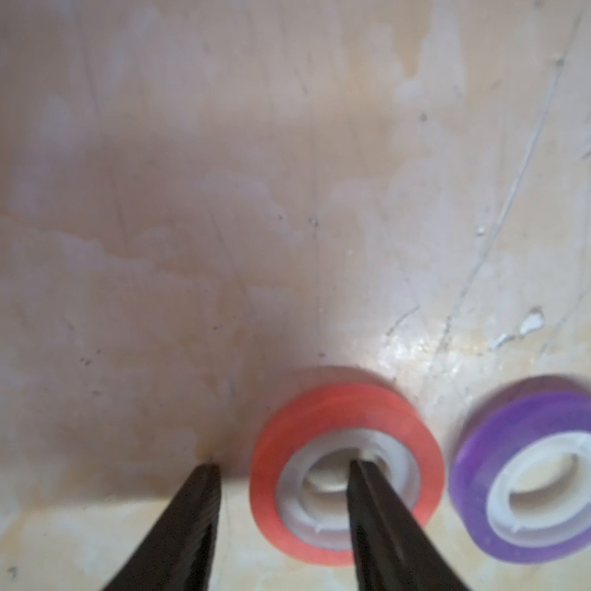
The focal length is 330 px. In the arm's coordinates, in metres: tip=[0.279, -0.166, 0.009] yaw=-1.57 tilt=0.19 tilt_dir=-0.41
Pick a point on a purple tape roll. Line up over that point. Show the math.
Purple tape roll: at (536, 526)
Where the gripper would land: (282, 479)
Gap right in the image ≈ 0.079 m
Gap up in the image ≈ -0.020 m
Image right, in the arm's axes = (cos(yaw), sin(yaw)) = (cos(-1.57), sin(-1.57)) = (0.001, -1.000)
Image up, in the arm's axes = (-sin(yaw), cos(yaw)) = (1.000, 0.001)
Move = gap right × image right + gap up × image up = 0.079 × (0.001, -1.000) + (-0.020) × (1.000, 0.001) = (-0.020, -0.079) m
Target = tip + move = (0.279, -0.166) + (-0.020, -0.079) = (0.259, -0.245) m
Distance to move = √((-0.020)² + (-0.079)²) = 0.081 m
Lined up before moving (within 0.02 m)? 0.081 ≥ 0.02, so no
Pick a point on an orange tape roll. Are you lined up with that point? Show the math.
Orange tape roll: at (345, 421)
Where the gripper would land: (282, 479)
Gap right in the image ≈ 0.016 m
Gap up in the image ≈ 0.021 m
Image right, in the arm's axes = (cos(yaw), sin(yaw)) = (cos(-1.57), sin(-1.57)) = (0.001, -1.000)
Image up, in the arm's axes = (-sin(yaw), cos(yaw)) = (1.000, 0.001)
Move = gap right × image right + gap up × image up = 0.016 × (0.001, -1.000) + 0.021 × (1.000, 0.001) = (0.021, -0.016) m
Target = tip + move = (0.279, -0.166) + (0.021, -0.016) = (0.300, -0.182) m
Distance to move = √(0.021² + (-0.016)²) = 0.026 m
Lined up (within 0.02 m)? 0.026 ≥ 0.02, so no
